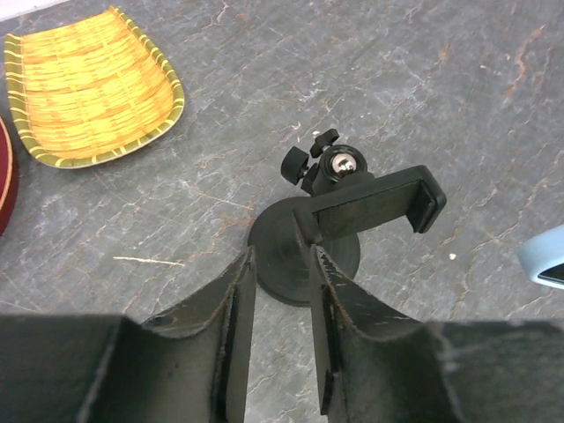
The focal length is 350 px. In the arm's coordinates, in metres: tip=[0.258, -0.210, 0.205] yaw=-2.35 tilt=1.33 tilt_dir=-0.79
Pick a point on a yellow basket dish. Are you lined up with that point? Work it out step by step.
Yellow basket dish: at (94, 92)
Where the gripper would land if it went straight down: (273, 322)
Error right in the picture: about -0.213 m
Error up in the picture: about 0.253 m
Picture right, in the arm's axes = (cos(yaw), sin(yaw)) = (cos(-2.35), sin(-2.35)) = (-0.703, -0.711)
Picture up, in the arm's axes = (-sin(yaw), cos(yaw)) = (0.711, -0.703)
Move = error right * picture right + error up * picture up = -0.213 * (-0.703, -0.711) + 0.253 * (0.711, -0.703) = (0.330, -0.026) m
Target = tip + move = (0.258, -0.210) + (0.330, -0.026) = (0.588, -0.236) m
Distance to move = sqrt(0.330^2 + (-0.026)^2) = 0.331 m
Lined up (within 0.02 m)? 0.331 >= 0.02, so no
